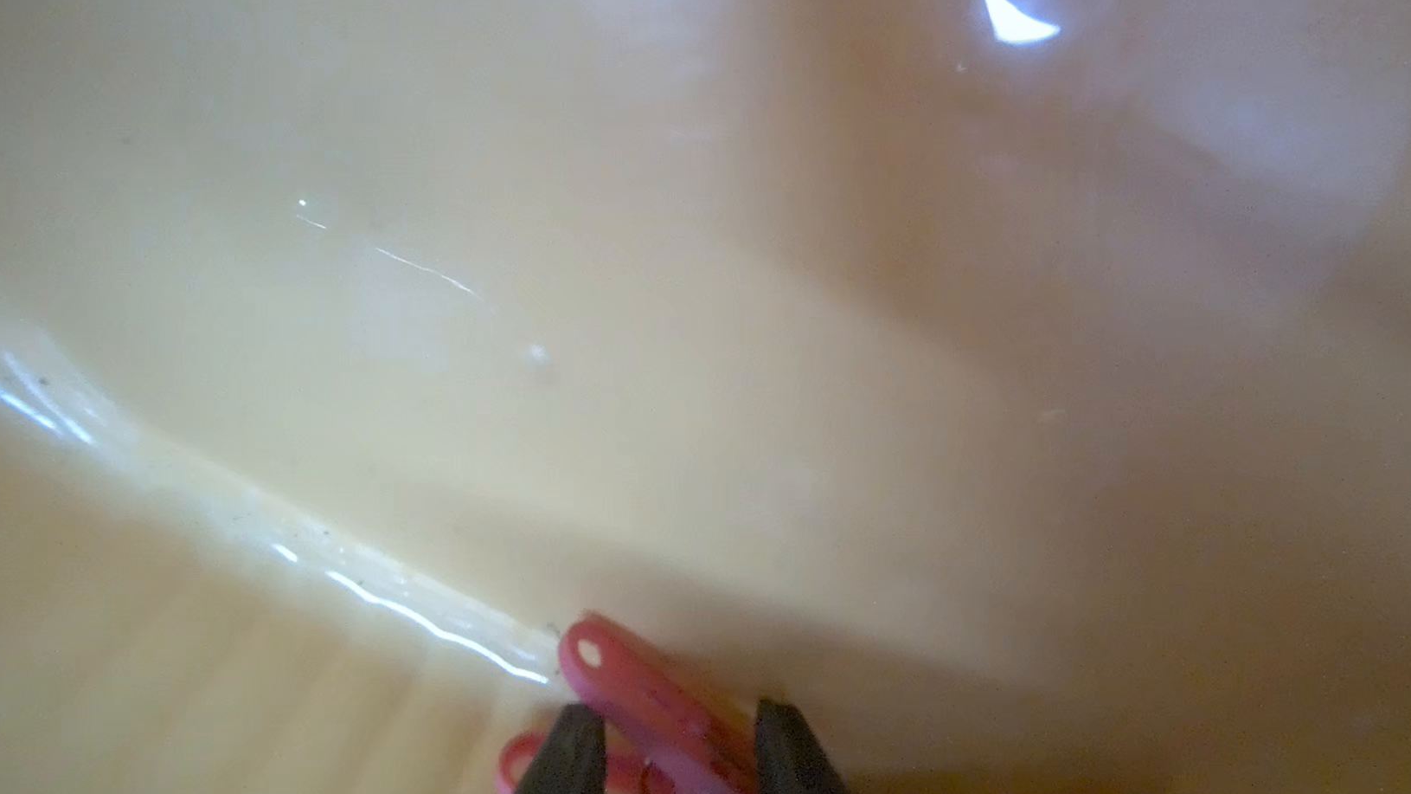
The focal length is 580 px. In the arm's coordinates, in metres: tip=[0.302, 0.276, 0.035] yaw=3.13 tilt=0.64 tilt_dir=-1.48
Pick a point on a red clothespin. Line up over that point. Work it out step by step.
Red clothespin: pixel (645, 694)
Where the gripper would land: (683, 726)
Offset right in the picture: about -0.007 m
Offset up in the picture: about 0.005 m
Picture right, in the arm's axes = (cos(yaw), sin(yaw)) = (cos(3.13), sin(3.13)) = (-1.000, 0.012)
Picture up, in the arm's axes = (-sin(yaw), cos(yaw)) = (-0.012, -1.000)
Move = offset right * picture right + offset up * picture up = -0.007 * (-1.000, 0.012) + 0.005 * (-0.012, -1.000) = (0.007, -0.005) m
Target = tip + move = (0.302, 0.276) + (0.007, -0.005) = (0.309, 0.271) m
Length of the move = sqrt(0.007^2 + (-0.005)^2) = 0.009 m
Lined up before moving (within 0.02 m)? 0.009 < 0.02, so yes
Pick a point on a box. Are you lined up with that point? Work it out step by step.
Box: pixel (394, 261)
Where the gripper would land: (683, 726)
Offset right in the picture: about -0.037 m
Offset up in the picture: about 0.066 m
Picture right, in the arm's axes = (cos(yaw), sin(yaw)) = (cos(3.13), sin(3.13)) = (-1.000, 0.012)
Picture up, in the arm's axes = (-sin(yaw), cos(yaw)) = (-0.012, -1.000)
Move = offset right * picture right + offset up * picture up = -0.037 * (-1.000, 0.012) + 0.066 * (-0.012, -1.000) = (0.036, -0.066) m
Target = tip + move = (0.302, 0.276) + (0.036, -0.066) = (0.338, 0.210) m
Length of the move = sqrt(0.036^2 + (-0.066)^2) = 0.075 m
Lined up (within 0.02 m)? 0.075 >= 0.02, so no
